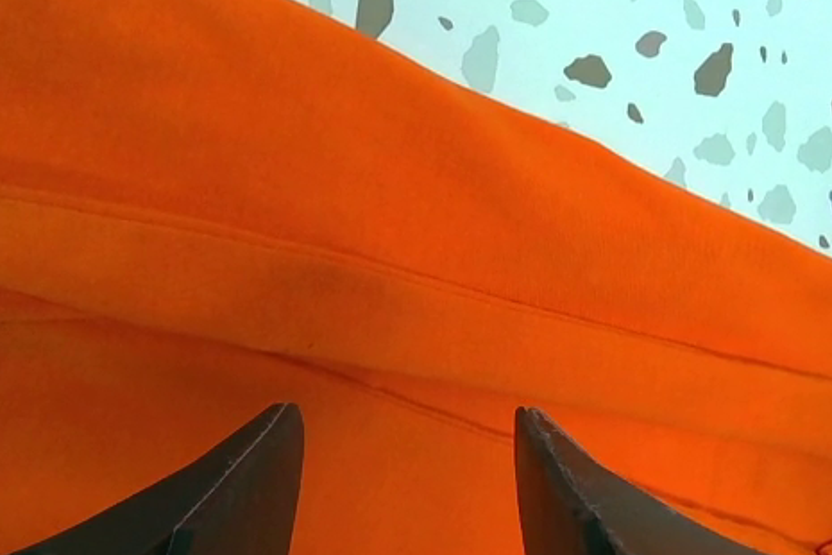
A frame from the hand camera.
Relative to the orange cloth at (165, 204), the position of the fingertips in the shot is lower.
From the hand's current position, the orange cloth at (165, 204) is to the left.
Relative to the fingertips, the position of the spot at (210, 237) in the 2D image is higher.
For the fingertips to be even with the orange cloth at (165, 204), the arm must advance 0.056 meters.
